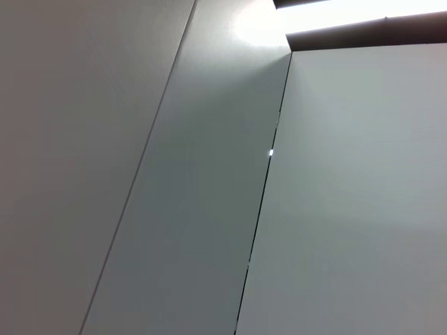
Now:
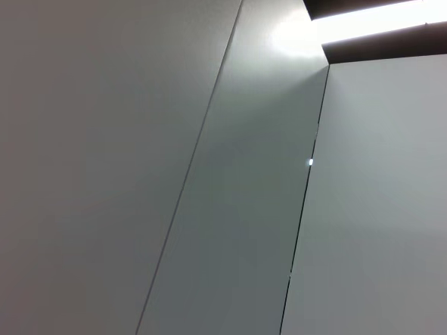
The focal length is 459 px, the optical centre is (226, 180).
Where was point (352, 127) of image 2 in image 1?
[313, 116]
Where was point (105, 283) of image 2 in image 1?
[46, 277]
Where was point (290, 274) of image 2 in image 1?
[249, 263]
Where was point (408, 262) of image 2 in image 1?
[364, 252]
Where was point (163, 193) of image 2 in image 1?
[114, 180]
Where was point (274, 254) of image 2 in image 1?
[232, 244]
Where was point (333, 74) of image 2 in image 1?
[295, 62]
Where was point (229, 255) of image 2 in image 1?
[185, 246]
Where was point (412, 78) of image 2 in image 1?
[373, 68]
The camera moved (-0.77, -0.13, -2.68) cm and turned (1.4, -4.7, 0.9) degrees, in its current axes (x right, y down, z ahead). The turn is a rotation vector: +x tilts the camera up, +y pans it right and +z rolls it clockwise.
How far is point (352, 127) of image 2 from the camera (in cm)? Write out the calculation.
Match in image 1: (313, 116)
Lens distortion: small
With the camera's turn undone = (313, 116) rotated by (-1.4, 4.7, -0.9) degrees = (351, 125)
Parallax in y = 125 - 127 = -2 px, too small to triangulate
Estimated depth ≈ 102.8 cm
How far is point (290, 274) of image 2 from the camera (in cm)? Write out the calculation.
Match in image 1: (249, 263)
Lens distortion: small
With the camera's turn undone = (249, 263) rotated by (-1.4, 4.7, -0.9) degrees = (289, 275)
Parallax in x = 289 - 290 = -1 px, too small to triangulate
Estimated depth ≈ 91.6 cm
